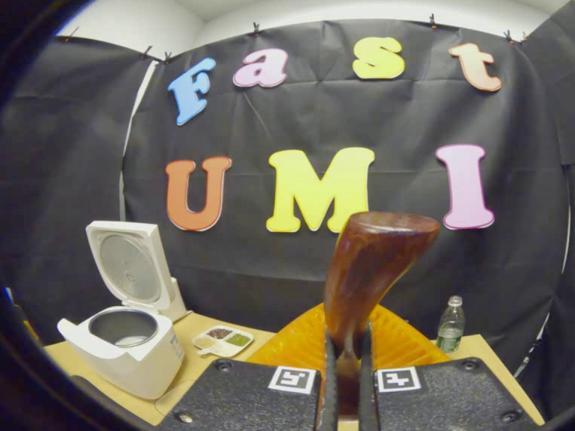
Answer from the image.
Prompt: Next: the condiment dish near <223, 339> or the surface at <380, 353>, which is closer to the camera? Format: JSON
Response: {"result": "surface at <380, 353>"}

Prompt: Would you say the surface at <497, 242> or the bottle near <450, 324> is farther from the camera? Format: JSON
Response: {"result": "surface at <497, 242>"}

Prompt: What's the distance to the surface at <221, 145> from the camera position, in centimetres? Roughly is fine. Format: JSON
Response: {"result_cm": 86}

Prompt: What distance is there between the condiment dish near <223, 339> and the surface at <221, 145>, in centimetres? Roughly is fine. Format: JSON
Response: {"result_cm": 76}

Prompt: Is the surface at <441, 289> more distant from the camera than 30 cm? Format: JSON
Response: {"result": true}

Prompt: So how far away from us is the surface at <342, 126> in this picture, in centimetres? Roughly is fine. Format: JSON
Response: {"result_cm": 74}

